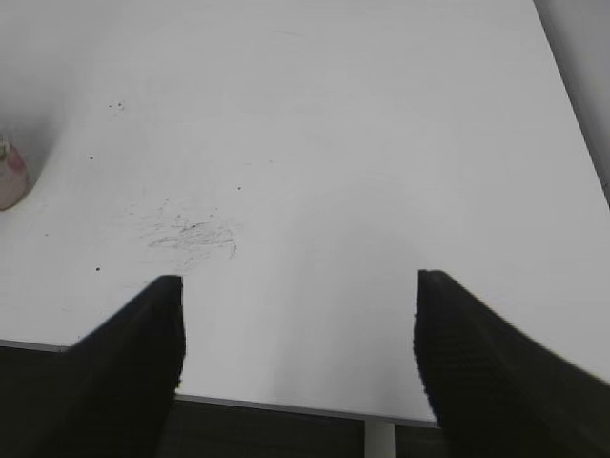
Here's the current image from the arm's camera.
what is distance of the bottle at pixel x=9, y=176 to the camera
(Unit: m) Round it. 0.40 m
From the camera, how far is the spot at pixel x=356, y=215 in m? Round it. 0.42 m
Check whether the distance from the camera to the spot at pixel x=534, y=417 is below 0.03 m. Yes or no? No
Estimate, in the real 3D scene, the distance from the spot at pixel x=135, y=368 to the spot at pixel x=349, y=193. (Unit: m) Round it. 0.36 m
What is the Euclidean distance between the bottle at pixel x=9, y=176 and the spot at pixel x=356, y=215 in m? Round it. 0.30 m
Could you estimate how much farther the spot at pixel x=349, y=193 is from the camera than the spot at pixel x=135, y=368 in m? Round it. 0.35 m
From the camera, how far is the spot at pixel x=274, y=234 in m? Round it. 0.41 m
